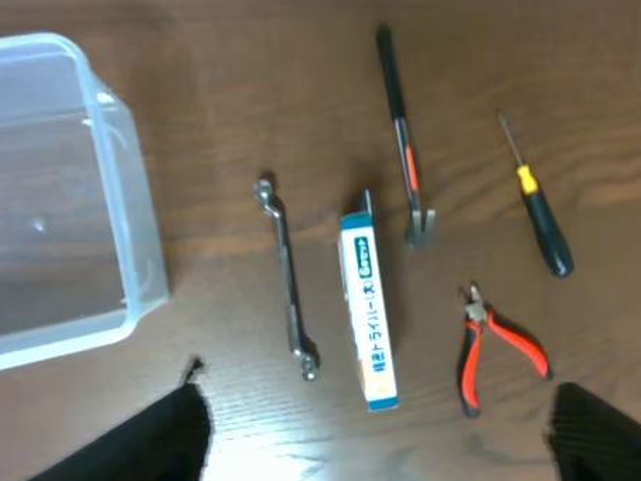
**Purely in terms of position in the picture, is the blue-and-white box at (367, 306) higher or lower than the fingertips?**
Higher.

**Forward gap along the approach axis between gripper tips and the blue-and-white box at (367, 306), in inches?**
~7.6 inches.

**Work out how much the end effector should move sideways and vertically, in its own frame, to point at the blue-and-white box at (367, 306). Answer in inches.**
Left: 0.3 inches; down: 3.5 inches.

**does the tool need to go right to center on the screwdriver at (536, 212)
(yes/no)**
Yes.

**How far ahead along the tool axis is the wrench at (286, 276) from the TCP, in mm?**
~259 millimetres.

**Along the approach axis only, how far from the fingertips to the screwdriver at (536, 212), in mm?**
~295 millimetres.

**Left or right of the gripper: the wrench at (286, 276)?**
Left.

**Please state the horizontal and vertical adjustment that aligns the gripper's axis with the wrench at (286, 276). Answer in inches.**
Left: 2.9 inches; down: 4.0 inches.

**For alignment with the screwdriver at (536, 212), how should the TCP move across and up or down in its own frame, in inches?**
Right: 5.3 inches; down: 2.3 inches.

